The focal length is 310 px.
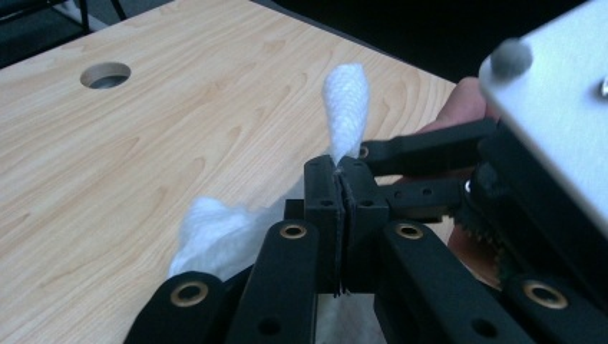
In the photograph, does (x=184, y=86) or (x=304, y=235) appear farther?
(x=184, y=86)

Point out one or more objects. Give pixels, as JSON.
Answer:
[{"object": "white textured wipe", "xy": [346, 108]}]

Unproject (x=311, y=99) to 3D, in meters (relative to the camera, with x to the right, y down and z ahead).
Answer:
(0.010, -0.078, 0.337)

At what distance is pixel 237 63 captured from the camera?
1.201 feet

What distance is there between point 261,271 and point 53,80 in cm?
37.8

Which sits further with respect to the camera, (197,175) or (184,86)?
(184,86)

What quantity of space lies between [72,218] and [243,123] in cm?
15.8

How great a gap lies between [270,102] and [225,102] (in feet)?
0.151

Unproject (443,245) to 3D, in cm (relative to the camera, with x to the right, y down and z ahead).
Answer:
(3.0, 1.6, 6.6)

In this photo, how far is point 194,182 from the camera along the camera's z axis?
256mm

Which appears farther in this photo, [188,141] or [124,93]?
[124,93]

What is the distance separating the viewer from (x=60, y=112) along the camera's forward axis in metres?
0.293

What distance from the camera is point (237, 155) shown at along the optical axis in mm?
279

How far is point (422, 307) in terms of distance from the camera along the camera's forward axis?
5.4cm

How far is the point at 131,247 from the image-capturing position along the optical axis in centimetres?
21.8

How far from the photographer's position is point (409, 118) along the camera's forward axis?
1.091 feet

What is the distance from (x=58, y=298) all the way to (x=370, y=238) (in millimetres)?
215

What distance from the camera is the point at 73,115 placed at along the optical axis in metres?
0.292
